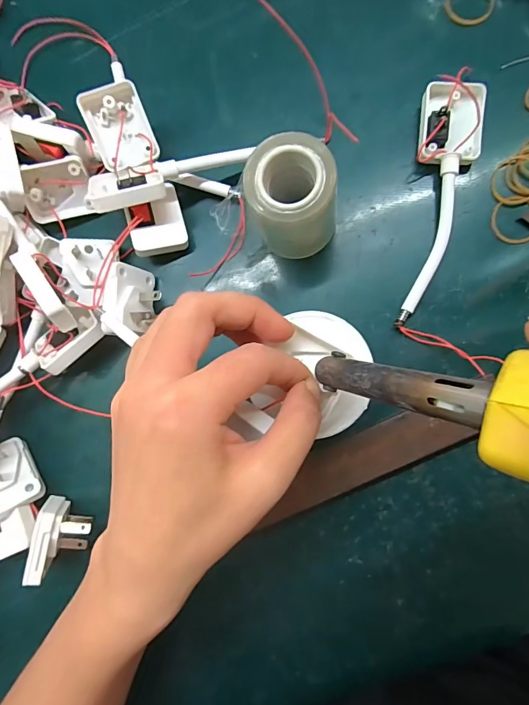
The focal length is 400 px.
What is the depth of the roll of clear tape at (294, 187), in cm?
24.9
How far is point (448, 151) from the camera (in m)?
0.246
